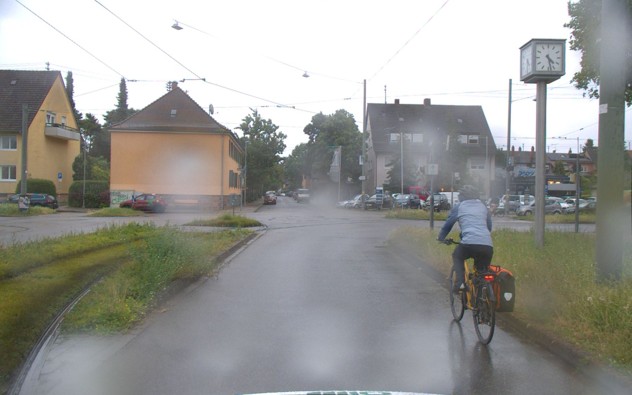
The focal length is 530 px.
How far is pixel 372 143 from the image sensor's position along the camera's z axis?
240 feet

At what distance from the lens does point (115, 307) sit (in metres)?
6.28

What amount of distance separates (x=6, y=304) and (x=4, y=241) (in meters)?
5.23

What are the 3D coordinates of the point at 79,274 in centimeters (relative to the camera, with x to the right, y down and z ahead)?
(-415, 131, 914)

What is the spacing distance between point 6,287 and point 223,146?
40587mm

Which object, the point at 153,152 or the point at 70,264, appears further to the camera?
the point at 153,152

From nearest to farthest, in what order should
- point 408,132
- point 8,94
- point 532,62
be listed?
point 532,62, point 8,94, point 408,132

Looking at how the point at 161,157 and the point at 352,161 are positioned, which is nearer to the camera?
the point at 161,157

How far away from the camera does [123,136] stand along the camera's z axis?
155ft

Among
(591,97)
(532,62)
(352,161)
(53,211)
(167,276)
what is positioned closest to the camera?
(167,276)

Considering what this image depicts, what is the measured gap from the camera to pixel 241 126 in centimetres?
7280

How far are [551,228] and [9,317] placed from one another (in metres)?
13.3

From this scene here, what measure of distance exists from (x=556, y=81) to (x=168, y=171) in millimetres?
40032

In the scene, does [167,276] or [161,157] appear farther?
[161,157]

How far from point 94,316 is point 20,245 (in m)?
7.62

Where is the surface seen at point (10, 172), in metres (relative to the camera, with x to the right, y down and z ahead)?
(-29.62, -2.00, 50.62)

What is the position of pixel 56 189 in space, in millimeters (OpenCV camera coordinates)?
(-24445, -435, 49083)

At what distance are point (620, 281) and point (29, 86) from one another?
59.7 m

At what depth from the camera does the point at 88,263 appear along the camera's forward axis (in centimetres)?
1061

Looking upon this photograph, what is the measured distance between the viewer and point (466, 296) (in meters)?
5.69

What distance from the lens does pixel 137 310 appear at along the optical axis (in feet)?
20.8

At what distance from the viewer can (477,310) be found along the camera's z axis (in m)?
5.98

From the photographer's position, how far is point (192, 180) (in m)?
47.7
